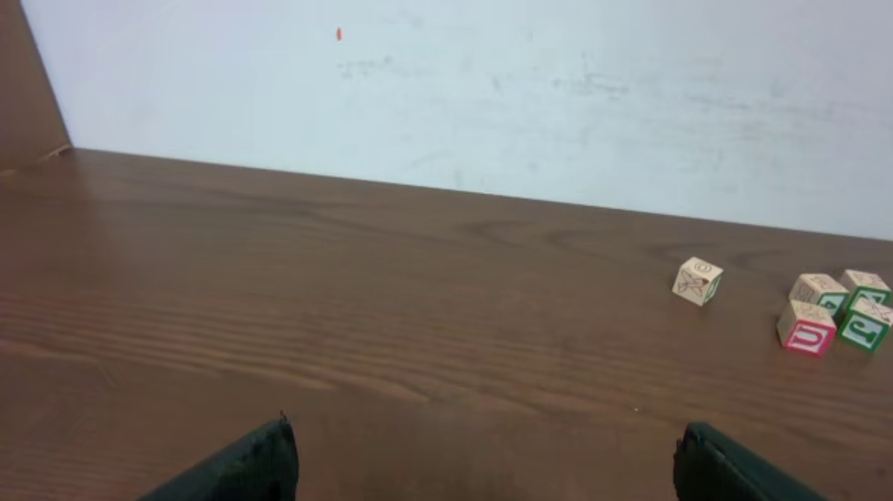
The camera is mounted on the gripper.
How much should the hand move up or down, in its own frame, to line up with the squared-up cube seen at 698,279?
Down by 124 mm
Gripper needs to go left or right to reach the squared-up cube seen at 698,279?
Right
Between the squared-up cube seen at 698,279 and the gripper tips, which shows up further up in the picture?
The squared-up cube seen at 698,279
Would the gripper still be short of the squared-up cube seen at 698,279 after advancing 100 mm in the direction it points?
Yes
